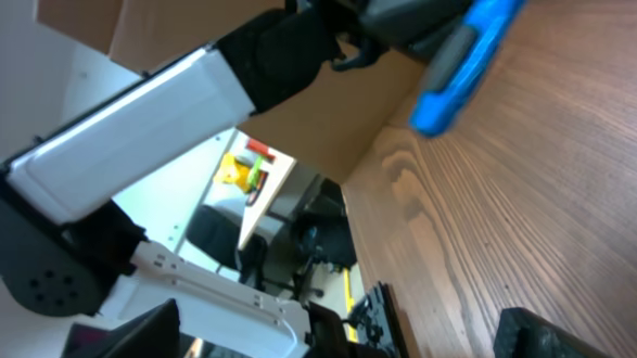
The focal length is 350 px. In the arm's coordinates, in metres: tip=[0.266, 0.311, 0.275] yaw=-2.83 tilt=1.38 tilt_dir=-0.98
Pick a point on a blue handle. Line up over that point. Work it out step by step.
Blue handle: at (445, 106)
Going straight down, the gripper lands: below the image
Error right in the image ≈ 0.042 m
Error up in the image ≈ 0.071 m
Image right, in the arm's axes = (cos(yaw), sin(yaw)) = (cos(-2.83), sin(-2.83)) = (-0.952, -0.307)
Image up, in the arm's axes = (-sin(yaw), cos(yaw)) = (0.307, -0.952)
Move = error right × image right + error up × image up = 0.042 × (-0.952, -0.307) + 0.071 × (0.307, -0.952) = (-0.018, -0.080) m
Goal = tip + move = (0.266, 0.311) + (-0.018, -0.080) = (0.248, 0.231) m
Distance to move = √((-0.018)² + (-0.080)²) = 0.082 m
Already lined up (within 0.02 m)? 0.082 ≥ 0.02, so no
